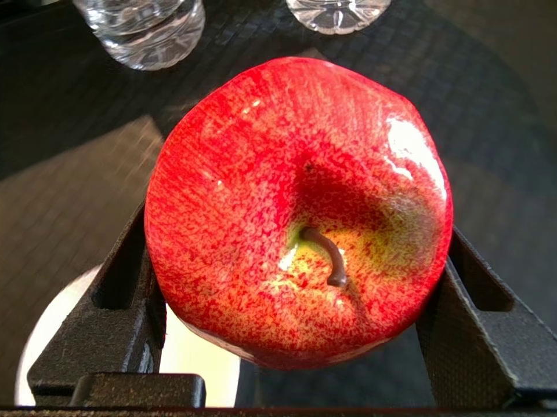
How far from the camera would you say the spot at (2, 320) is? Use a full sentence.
Relative to the camera, the spot at (2, 320) sits at a depth of 20.2 cm.
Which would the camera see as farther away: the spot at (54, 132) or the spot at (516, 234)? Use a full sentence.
Looking at the spot at (54, 132) and the spot at (516, 234), the one further back is the spot at (54, 132).
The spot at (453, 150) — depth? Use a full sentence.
In camera coordinates, the spot at (453, 150) has a depth of 20.2 cm.
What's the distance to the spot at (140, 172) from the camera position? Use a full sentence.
Looking through the camera, the spot at (140, 172) is about 22.6 cm away.
